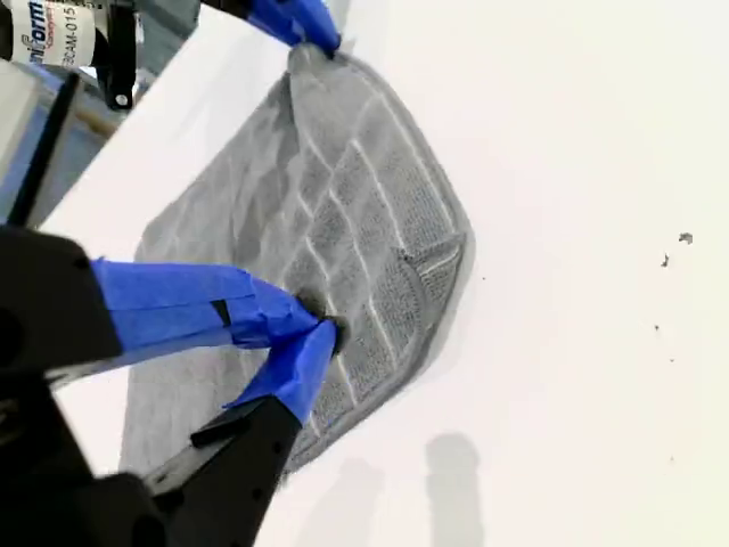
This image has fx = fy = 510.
Prompt: depth of the surface at 377,375
Round it.
Response: 0.21 metres.

Prompt: I want to know how far the surface at 429,341 is from the surface at 220,160. Round it.
Response: 0.23 metres.

Prompt: Please report the distance between the lens and the surface at 429,341. Round it.
Response: 0.20 metres.

